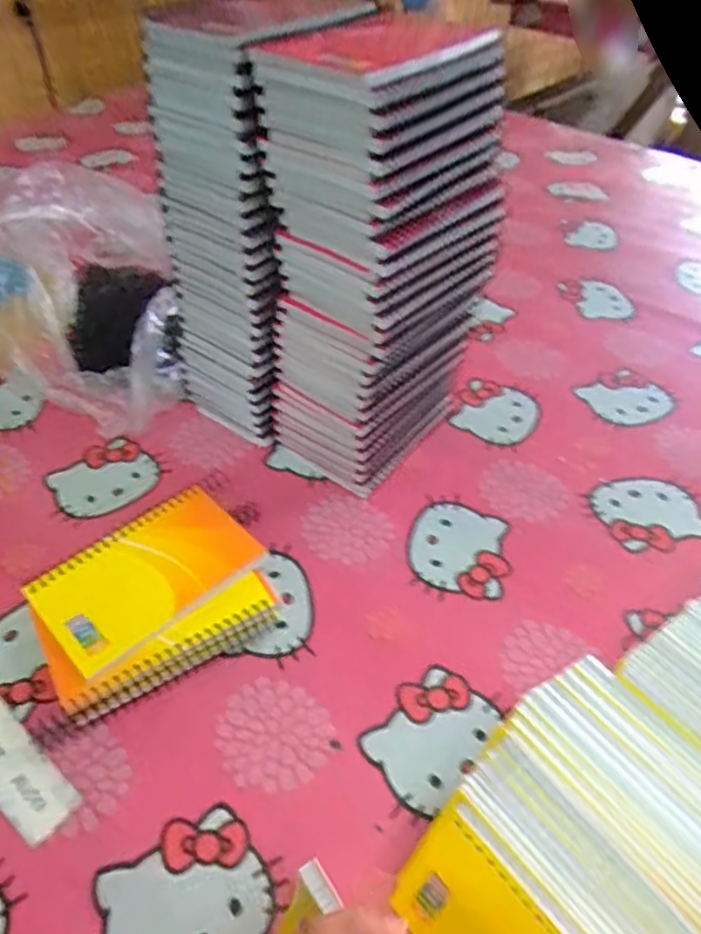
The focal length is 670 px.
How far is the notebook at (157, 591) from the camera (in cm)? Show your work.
Opposite edges: (53, 639), (228, 514)
True span ≈ 13.8 cm
Span in pixels = √((228 − 53)² + (639 − 514)²) = 215 px
Distance from the camera = focal length × true span / span in pixels = 670 × 13.8 / 215 = 43.0 cm
